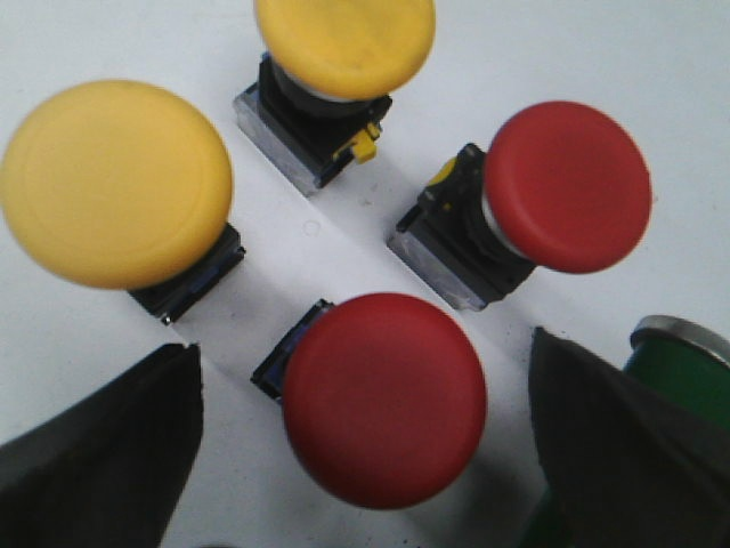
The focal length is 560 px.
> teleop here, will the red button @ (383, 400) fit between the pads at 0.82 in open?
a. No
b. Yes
a. No
